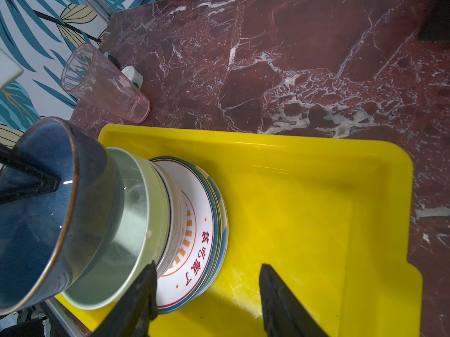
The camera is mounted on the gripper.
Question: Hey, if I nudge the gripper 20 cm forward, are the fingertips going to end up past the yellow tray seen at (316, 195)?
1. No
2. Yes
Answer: 2. Yes

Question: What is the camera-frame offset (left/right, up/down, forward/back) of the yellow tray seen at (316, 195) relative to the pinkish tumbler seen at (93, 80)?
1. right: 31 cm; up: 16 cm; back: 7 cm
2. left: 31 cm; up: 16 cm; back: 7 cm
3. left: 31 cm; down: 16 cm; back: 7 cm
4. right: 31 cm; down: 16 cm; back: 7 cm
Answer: 4. right: 31 cm; down: 16 cm; back: 7 cm

